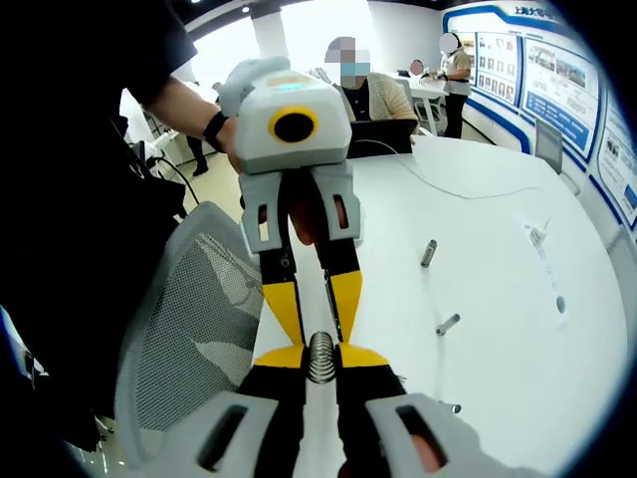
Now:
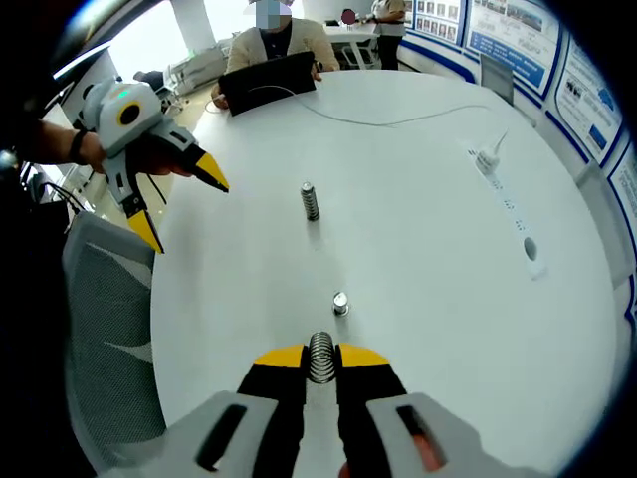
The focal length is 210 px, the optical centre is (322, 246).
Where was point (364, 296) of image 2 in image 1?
[454, 323]
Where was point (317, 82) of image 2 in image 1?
[412, 145]
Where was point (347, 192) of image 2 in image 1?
[446, 249]
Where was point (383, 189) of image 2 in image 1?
[469, 251]
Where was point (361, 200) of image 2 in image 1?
[455, 257]
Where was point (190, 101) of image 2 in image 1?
hidden
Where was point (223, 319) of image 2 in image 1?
hidden
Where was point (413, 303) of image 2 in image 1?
[482, 332]
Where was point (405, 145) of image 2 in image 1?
[483, 218]
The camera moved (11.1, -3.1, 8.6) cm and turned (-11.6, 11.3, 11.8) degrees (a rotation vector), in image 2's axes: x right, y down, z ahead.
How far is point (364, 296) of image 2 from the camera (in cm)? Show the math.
Match in image 1: (454, 323)
Lens distortion: too large to triangulate
Depth ≈ 21.7 cm
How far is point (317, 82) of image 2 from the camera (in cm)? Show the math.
Match in image 1: (412, 145)
Lens distortion: too large to triangulate
Depth ≈ 47.0 cm
